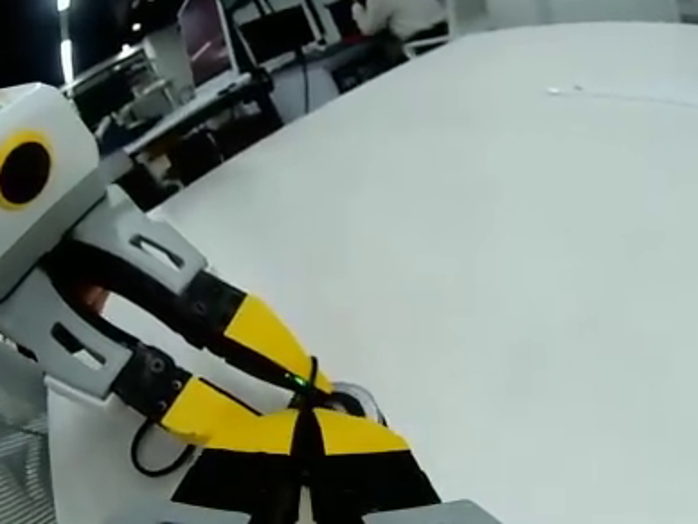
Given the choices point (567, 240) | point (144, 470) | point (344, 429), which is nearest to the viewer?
point (344, 429)

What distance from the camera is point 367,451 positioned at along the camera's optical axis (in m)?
0.084

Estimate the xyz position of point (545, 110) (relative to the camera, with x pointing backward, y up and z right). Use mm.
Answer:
(-330, 147, 207)

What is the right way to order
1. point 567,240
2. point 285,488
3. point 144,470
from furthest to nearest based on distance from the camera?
1. point 567,240
2. point 144,470
3. point 285,488

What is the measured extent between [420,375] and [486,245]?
92 mm

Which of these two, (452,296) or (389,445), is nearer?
(389,445)

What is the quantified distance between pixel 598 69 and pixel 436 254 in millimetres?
406

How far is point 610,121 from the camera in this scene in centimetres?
26.8

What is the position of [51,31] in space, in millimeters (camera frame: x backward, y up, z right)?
(-2351, 2219, -2905)

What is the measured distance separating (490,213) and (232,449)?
20.8cm

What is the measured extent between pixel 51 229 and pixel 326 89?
76.80 inches

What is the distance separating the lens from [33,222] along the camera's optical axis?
0.322 ft

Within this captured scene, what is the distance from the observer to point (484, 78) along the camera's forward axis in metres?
0.487

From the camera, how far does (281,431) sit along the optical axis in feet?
0.293

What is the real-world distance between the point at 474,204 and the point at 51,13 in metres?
3.991

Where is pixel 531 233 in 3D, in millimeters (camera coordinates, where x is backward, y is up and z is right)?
(-205, 14, 108)

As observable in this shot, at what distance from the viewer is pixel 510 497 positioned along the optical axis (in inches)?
4.06

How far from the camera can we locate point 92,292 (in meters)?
0.166

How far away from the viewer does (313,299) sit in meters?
0.228

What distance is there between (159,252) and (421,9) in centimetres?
201.5

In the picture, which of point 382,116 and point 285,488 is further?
point 382,116

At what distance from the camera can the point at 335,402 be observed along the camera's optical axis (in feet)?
0.453

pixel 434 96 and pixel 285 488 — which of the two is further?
pixel 434 96
